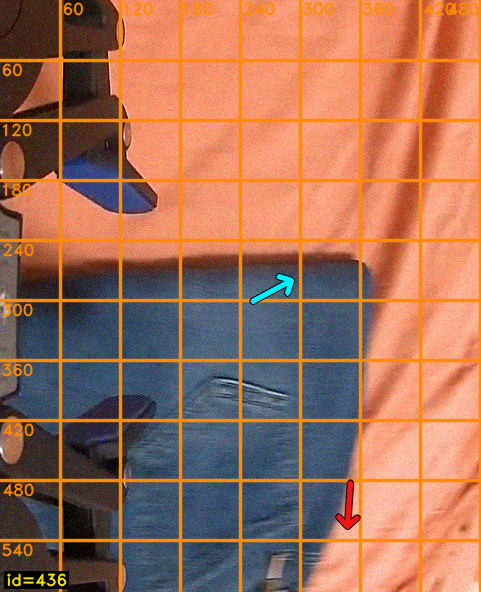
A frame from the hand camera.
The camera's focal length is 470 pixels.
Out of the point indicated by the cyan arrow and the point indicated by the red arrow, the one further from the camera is the point indicated by the red arrow.
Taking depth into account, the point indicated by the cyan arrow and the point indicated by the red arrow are 332 millimeters apart.
